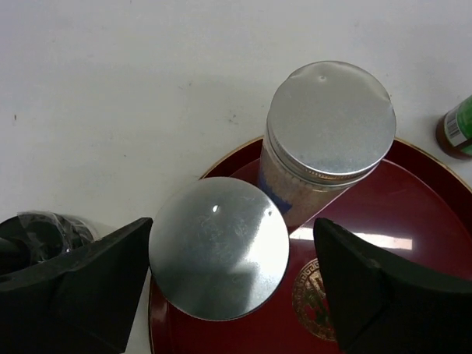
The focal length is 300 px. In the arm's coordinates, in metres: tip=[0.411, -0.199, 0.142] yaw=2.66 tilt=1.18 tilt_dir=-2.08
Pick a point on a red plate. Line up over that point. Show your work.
Red plate: at (412, 208)
Going straight down, the gripper lands at: (233, 225)
Error right in the image ≈ 0.167 m
Error up in the image ≈ 0.037 m
Image right, in the arm's axes = (cos(yaw), sin(yaw)) = (cos(2.66), sin(2.66)) = (-0.886, 0.463)
Image up, in the arm's axes = (-sin(yaw), cos(yaw)) = (-0.463, -0.886)
Move = error right · image right + error up · image up = 0.167 · (-0.886, 0.463) + 0.037 · (-0.463, -0.886) = (-0.165, 0.045) m
Target = tip + move = (0.411, -0.199) + (-0.165, 0.045) = (0.246, -0.154) m
Length of the move = √((-0.165)² + 0.045²) = 0.171 m
Lined up already (within 0.02 m)? 0.171 ≥ 0.02, so no
